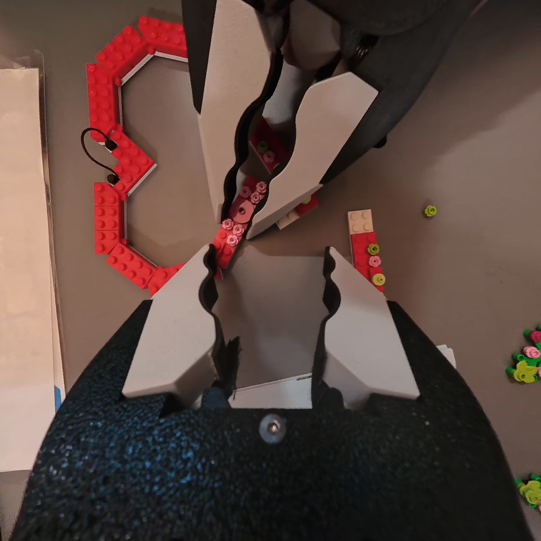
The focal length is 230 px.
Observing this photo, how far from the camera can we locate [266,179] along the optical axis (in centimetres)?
16.1

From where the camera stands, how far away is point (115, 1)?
6.34 inches

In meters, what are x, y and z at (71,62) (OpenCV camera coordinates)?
(-0.141, -0.148, 0.162)

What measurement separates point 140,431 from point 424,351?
0.081 m

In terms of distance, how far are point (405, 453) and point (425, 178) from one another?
0.173 metres

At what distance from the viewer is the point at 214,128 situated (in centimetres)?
10.7

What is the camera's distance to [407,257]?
0.161 m

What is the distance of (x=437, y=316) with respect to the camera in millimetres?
161

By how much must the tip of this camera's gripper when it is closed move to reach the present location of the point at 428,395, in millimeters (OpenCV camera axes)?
(41, 48, -92)

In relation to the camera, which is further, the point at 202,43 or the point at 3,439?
the point at 3,439

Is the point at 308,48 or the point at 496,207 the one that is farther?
the point at 496,207

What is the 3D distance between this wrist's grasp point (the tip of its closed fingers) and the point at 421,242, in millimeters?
107

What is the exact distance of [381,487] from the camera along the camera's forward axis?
0.042 metres

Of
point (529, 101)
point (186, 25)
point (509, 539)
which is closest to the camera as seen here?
point (509, 539)

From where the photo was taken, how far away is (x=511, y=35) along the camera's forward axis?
0.159m

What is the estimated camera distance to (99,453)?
49 mm

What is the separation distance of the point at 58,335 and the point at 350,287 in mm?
200

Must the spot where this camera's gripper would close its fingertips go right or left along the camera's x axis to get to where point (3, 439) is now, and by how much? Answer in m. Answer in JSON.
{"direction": "left", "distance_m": 0.191}

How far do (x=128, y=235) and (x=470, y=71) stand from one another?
268mm

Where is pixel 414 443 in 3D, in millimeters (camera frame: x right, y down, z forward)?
(31, 37, 49)

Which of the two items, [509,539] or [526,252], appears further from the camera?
[526,252]

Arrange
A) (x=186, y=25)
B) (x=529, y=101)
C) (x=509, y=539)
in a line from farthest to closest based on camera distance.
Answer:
(x=529, y=101), (x=186, y=25), (x=509, y=539)

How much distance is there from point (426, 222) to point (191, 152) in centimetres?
17.4

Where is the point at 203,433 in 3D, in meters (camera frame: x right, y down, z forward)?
(-0.014, 0.035, 0.049)

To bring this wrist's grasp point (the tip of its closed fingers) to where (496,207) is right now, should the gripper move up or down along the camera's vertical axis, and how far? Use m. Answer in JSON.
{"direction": "up", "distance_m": 0.029}

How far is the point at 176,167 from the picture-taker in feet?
0.531

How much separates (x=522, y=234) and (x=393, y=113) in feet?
0.495
